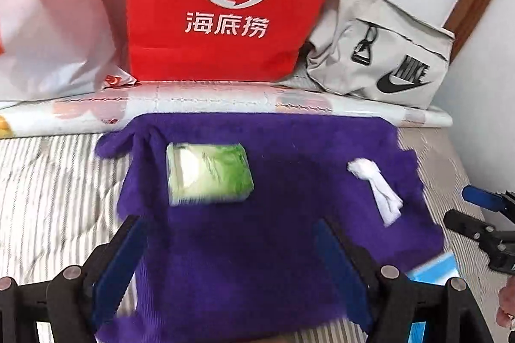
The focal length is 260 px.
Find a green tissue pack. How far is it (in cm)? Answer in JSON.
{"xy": [211, 173], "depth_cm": 23.2}
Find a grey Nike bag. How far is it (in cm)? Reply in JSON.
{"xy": [378, 58], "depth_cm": 33.0}
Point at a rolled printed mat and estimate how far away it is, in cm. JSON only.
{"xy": [193, 105], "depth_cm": 26.7}
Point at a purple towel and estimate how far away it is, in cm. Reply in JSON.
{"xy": [258, 259], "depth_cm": 22.1}
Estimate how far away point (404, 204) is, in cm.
28.4
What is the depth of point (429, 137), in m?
0.427
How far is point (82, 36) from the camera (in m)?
0.219
